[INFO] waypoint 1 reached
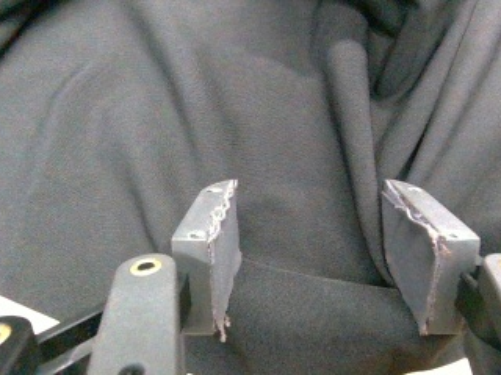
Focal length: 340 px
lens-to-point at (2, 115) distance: 0.158 metres
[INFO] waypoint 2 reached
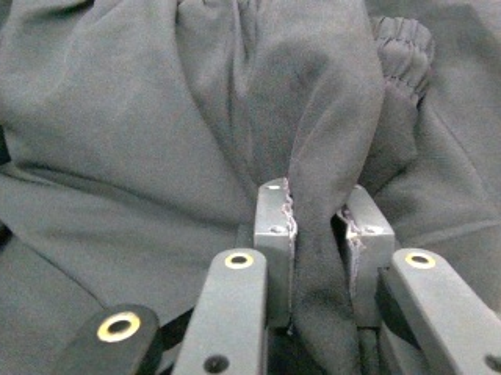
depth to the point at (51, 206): 0.164 metres
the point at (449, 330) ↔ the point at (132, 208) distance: 0.128 metres
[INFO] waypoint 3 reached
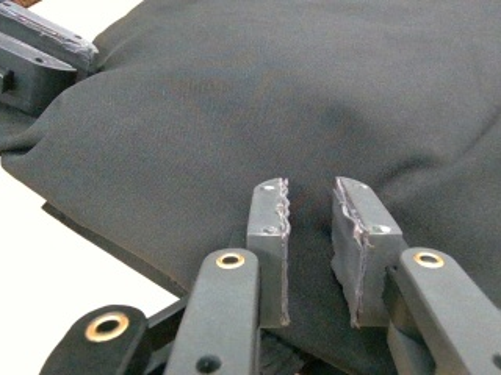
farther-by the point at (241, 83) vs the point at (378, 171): 0.034 metres
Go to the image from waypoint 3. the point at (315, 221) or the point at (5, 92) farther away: the point at (5, 92)
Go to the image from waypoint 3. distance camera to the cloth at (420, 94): 0.165 metres
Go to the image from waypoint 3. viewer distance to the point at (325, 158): 0.153 metres
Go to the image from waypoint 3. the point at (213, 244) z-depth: 0.134 metres
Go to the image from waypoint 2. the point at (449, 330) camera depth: 0.050 metres
